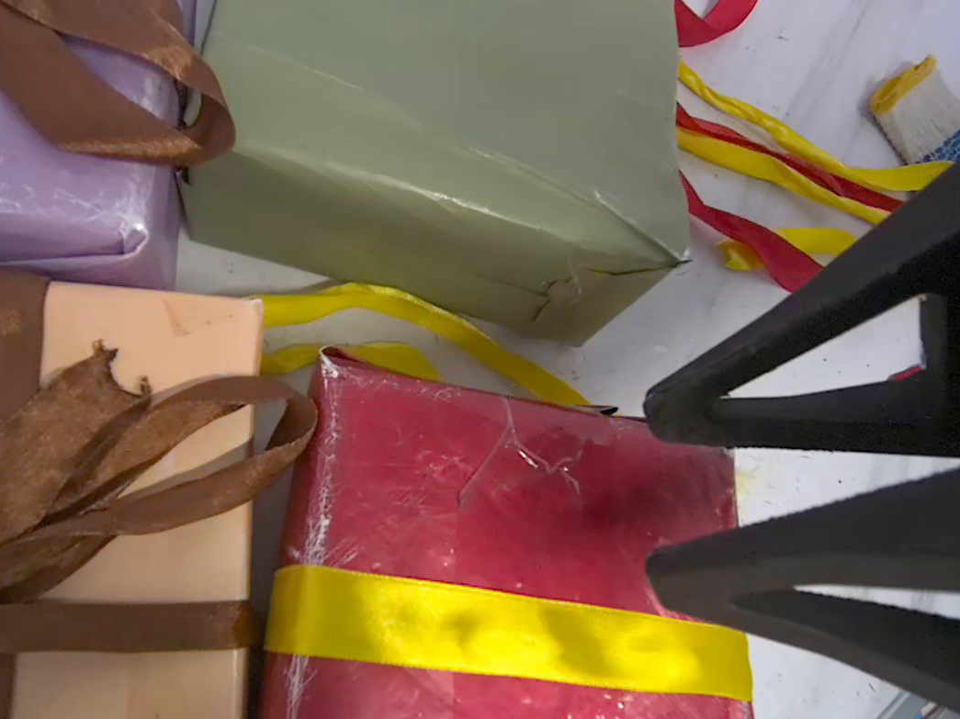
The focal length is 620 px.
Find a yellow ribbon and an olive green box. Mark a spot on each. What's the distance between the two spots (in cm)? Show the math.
Yellow ribbon: pixel (341, 614), depth ≈ 14.9 cm
Olive green box: pixel (446, 67), depth ≈ 21.2 cm
Gap in the image plane ≈ 16.1 cm
Depth gap = 21.2 - 14.9 = 6.3 cm
Straight-line distance = sqrt(gap in the image plane^2 + depth gap^2) = sqrt(16.1^2 + 6.3^2) = 17.3 cm
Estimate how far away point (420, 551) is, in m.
0.158
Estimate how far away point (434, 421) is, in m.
0.168
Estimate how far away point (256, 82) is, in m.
0.191
